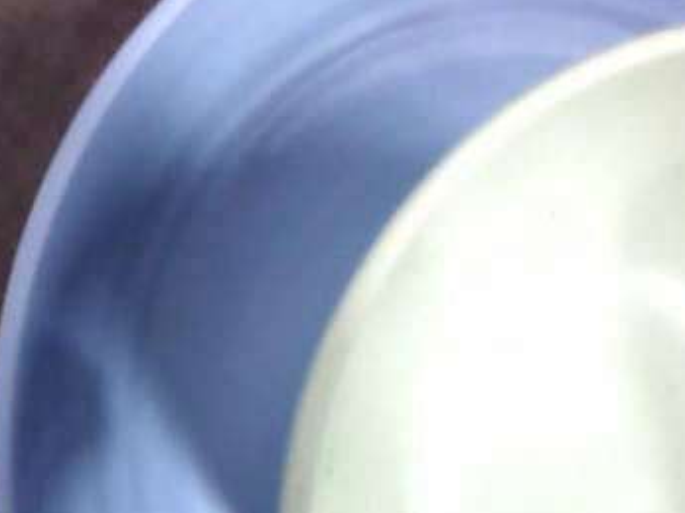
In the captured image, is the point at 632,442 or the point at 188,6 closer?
the point at 188,6

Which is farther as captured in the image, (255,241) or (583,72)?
(255,241)

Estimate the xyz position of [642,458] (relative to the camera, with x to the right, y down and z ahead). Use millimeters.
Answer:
(56, 38, 169)

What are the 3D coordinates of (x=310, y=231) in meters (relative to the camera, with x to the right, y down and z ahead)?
(-0.006, -0.005, 0.168)

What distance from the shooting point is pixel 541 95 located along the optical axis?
11.6 cm

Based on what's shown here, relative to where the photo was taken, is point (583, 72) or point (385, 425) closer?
point (583, 72)

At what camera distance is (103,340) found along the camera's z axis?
14.4cm

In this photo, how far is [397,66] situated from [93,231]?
66 millimetres

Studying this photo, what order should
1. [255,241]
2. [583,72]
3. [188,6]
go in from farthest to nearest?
[255,241], [188,6], [583,72]

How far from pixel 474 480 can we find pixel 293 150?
69mm

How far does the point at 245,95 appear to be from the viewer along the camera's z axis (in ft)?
0.517

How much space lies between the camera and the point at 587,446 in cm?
16.9

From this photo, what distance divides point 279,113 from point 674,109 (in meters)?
0.065

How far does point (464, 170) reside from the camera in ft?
0.371

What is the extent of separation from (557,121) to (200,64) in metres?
0.057

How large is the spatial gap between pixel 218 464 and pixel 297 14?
0.079 meters

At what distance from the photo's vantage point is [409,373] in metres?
0.155

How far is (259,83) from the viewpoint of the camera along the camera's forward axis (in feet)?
0.519

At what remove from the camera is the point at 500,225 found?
0.494 ft

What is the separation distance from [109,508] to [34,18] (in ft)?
0.284

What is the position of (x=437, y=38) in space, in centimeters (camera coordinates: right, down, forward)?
(1.7, -4.0, 17.1)

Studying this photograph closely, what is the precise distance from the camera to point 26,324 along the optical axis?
0.431 feet

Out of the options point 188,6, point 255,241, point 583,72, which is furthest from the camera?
point 255,241
